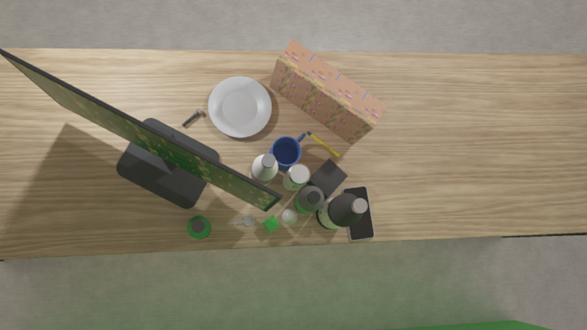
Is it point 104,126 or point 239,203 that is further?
point 239,203

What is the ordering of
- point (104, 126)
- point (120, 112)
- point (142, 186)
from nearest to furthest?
point (120, 112), point (104, 126), point (142, 186)

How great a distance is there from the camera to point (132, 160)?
4.071 ft

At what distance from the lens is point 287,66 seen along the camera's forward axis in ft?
3.724

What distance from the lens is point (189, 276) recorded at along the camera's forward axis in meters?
1.895

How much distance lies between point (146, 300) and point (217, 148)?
34.42 inches

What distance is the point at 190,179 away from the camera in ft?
4.110

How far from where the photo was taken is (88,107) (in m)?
0.953

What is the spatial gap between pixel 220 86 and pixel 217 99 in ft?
0.112

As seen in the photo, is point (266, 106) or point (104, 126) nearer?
point (104, 126)

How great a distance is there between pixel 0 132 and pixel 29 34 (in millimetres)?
922

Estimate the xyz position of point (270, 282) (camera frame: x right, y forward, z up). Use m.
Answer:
(-0.090, 1.932, -0.461)

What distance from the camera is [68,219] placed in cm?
120.7

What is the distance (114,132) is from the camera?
45.17 inches

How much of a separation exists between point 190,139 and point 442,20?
1461 mm

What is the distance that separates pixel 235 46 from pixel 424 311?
4.404 ft

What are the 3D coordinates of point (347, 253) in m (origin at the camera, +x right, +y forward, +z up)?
(0.220, 1.992, -0.357)

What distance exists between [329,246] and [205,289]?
0.514m

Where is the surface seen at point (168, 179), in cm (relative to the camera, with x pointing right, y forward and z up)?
(-31.6, 124.5, -3.6)

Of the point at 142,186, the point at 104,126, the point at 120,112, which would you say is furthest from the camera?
the point at 142,186

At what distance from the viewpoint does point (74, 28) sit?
1.991m

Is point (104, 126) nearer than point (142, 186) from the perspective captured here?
Yes

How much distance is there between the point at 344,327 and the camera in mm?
1943
